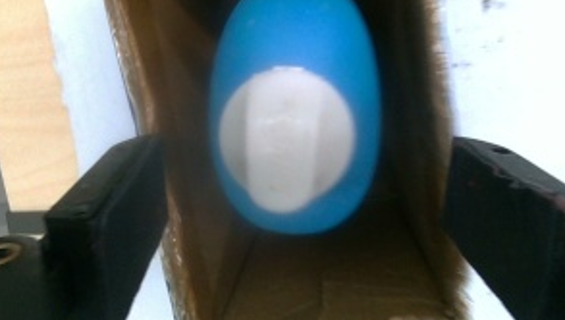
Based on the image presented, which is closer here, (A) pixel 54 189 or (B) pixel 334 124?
(B) pixel 334 124

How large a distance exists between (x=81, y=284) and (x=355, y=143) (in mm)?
88

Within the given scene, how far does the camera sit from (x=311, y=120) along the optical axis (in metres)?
0.125

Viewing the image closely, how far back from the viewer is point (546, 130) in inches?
10.37

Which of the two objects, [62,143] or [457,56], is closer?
[457,56]

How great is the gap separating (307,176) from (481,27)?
18.8cm

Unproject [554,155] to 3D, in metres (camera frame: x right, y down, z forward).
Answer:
(0.168, -0.003, 0.266)

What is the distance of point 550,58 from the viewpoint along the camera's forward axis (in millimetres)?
254

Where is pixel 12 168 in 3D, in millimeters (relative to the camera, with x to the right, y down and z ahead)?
(-229, 7, 343)

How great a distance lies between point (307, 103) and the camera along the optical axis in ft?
0.410

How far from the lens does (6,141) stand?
33.8 cm

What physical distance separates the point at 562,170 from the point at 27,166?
39.4cm

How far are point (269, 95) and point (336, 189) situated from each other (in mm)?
37

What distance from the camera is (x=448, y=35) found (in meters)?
0.256

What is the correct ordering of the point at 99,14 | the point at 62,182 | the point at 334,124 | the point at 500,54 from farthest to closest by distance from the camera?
the point at 62,182
the point at 99,14
the point at 500,54
the point at 334,124

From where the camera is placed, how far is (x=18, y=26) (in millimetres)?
311

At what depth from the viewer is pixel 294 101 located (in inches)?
4.92

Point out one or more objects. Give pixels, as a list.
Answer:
- box (172, 105)
